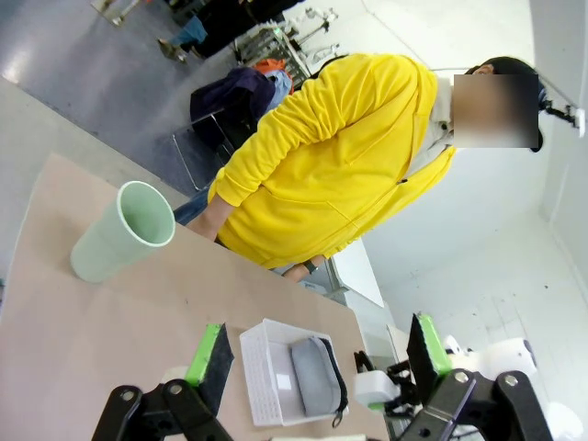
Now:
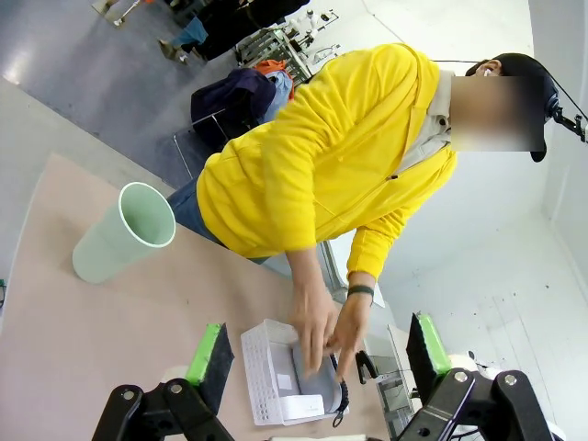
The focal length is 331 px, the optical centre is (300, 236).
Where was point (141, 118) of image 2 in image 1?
[140, 117]
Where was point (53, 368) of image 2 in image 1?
[52, 369]
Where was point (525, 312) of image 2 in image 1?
[523, 312]
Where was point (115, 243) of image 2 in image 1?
[114, 243]
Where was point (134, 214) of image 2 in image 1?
[134, 213]
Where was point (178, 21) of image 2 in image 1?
[177, 20]
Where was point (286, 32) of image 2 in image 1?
[285, 32]
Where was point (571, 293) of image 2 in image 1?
[569, 293]
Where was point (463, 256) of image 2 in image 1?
[462, 256]
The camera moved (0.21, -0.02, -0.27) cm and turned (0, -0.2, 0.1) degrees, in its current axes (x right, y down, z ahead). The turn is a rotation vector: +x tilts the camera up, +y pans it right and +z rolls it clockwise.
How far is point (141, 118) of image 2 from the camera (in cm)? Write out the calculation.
Same point in image 1: (140, 117)
Lens distortion: too large to triangulate
Depth by eye ≈ 214.0 cm
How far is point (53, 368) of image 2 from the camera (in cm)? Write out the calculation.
Same point in image 1: (52, 369)
Lens distortion: too large to triangulate
Depth by eye ≈ 30.6 cm
